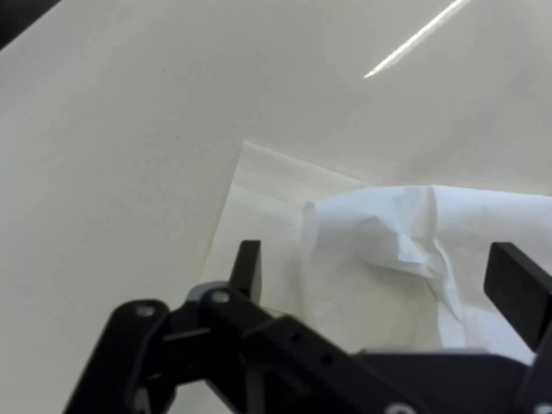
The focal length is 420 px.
Prompt: Of pixel (97,83) and the napkins seen at (410,241), is the latter farther from the camera? Answer yes or no.
Response: yes

Prompt: Of pixel (6,95) and pixel (525,221), is the latter farther from the camera? Answer yes or no.
Response: yes

Prompt: Estimate, in the real 3D scene, the distance from the napkins seen at (410,241) to pixel (16,303). Answer in centimeters. No need to be exact. Just the number.
Response: 21

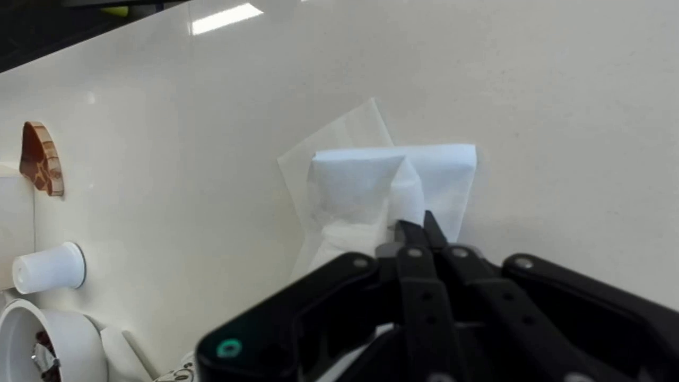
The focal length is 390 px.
Prompt: Of pixel (580,133) and the white paper napkin seen at (355,186), is the latter farther from the camera? Answer yes or no.
Response: yes

Prompt: Of pixel (74,23) and pixel (94,293), is the latter farther from the camera? Answer yes or no.
Response: no

Prompt: Estimate, in the real 3D scene, the distance from the white paper napkin seen at (355,186) to pixel (70,255). Answer in centimeters. No need to be exact. Just the number.
Response: 35

